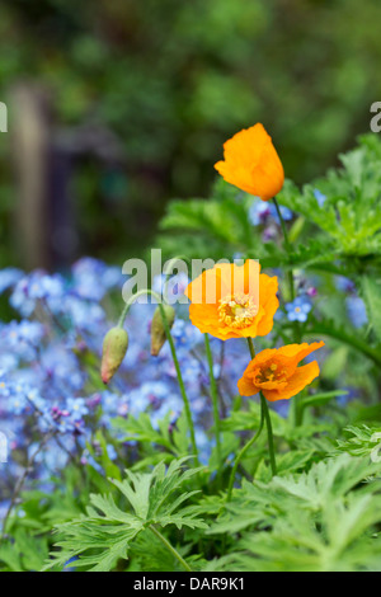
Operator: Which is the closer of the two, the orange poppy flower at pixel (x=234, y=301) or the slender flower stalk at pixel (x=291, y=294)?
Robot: the orange poppy flower
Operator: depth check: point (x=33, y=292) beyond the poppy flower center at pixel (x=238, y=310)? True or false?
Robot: true
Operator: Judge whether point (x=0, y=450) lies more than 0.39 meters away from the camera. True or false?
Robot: true
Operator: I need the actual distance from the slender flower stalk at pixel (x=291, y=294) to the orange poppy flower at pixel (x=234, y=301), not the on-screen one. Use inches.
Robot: 3.9 inches
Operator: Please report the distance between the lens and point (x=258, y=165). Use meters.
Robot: 0.583 meters
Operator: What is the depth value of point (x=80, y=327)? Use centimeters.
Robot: 83.3 centimeters
